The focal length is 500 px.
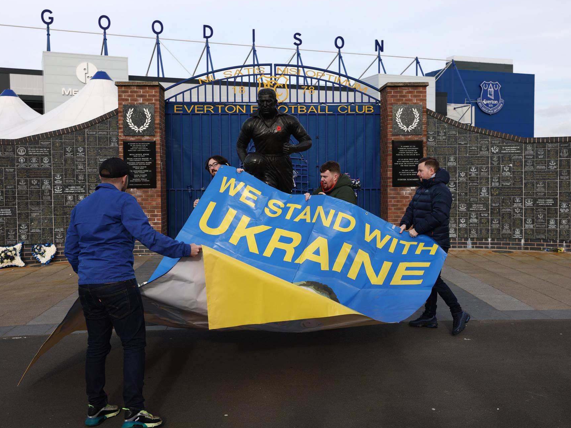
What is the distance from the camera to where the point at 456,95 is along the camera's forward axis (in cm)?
4285

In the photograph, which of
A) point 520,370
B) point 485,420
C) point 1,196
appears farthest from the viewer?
point 1,196

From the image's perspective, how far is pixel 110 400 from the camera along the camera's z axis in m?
3.79

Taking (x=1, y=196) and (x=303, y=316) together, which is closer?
(x=303, y=316)

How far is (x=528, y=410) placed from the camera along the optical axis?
352 centimetres

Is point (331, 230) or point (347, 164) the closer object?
point (331, 230)

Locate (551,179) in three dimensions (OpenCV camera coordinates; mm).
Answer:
(5724, -746, 10730)

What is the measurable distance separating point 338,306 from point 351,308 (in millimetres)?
509

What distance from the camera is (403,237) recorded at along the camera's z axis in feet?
17.2

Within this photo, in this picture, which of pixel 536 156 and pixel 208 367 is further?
pixel 536 156

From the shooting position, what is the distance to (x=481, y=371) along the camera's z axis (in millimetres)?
4263

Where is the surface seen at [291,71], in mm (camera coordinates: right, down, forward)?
(144, -3235, 11310)

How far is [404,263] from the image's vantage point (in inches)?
197

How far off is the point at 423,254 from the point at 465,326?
1.07 meters

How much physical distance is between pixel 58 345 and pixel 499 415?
4186 millimetres

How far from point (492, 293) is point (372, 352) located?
3.11 meters

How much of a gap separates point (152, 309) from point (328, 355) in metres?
1.77

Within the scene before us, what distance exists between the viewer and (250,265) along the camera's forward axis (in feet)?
13.2

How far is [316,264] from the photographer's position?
4661mm

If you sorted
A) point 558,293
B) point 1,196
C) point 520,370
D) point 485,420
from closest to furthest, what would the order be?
point 485,420 < point 520,370 < point 558,293 < point 1,196

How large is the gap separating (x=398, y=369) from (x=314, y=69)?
25.7ft

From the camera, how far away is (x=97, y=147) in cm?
1054

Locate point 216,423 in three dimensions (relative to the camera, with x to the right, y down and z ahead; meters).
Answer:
(-0.47, 1.43, 3.41)
